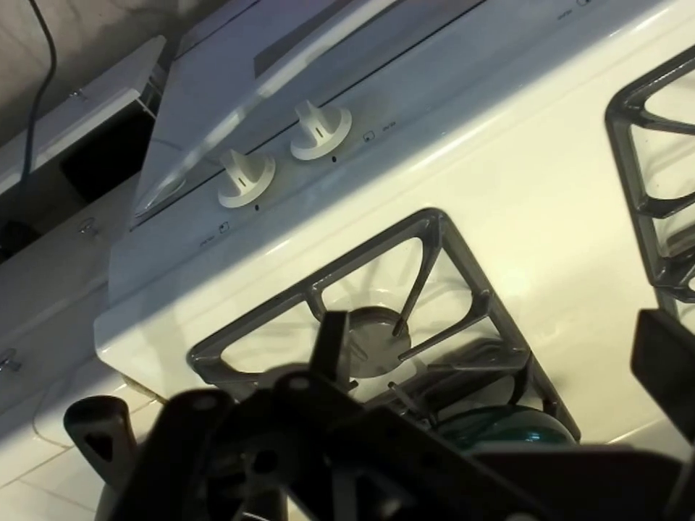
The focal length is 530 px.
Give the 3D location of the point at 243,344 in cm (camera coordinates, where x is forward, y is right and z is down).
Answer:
(51.4, -9.7, 8.0)

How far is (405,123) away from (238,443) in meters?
0.335

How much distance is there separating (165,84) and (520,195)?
725 mm

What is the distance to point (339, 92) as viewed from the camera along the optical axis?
1.534ft

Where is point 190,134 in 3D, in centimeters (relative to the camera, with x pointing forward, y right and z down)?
(64.5, -18.3, -14.8)

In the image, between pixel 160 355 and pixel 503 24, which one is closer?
pixel 503 24

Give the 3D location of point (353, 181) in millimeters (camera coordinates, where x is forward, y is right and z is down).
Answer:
(404, 5, -60)

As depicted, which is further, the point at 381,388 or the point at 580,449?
the point at 381,388

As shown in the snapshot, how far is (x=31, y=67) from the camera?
3.932 feet

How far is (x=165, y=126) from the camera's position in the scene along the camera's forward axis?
714 mm

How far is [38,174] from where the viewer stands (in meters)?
1.115

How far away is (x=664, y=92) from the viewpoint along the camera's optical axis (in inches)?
15.81

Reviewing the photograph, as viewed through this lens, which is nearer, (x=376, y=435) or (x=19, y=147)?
(x=376, y=435)

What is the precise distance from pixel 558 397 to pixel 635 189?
0.967 feet

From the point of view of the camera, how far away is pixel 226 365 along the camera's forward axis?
0.500m

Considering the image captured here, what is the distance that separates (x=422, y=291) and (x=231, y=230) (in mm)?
177

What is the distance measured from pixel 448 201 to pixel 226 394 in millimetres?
329

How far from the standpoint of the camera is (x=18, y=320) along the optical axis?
2.403 feet

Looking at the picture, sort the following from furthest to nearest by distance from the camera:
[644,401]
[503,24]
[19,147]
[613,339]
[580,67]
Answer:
[19,147] → [644,401] → [613,339] → [503,24] → [580,67]

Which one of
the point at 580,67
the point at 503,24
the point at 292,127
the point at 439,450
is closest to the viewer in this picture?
the point at 439,450

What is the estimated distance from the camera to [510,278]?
484mm

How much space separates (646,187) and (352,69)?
0.286 m

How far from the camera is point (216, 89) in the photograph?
71.3 centimetres
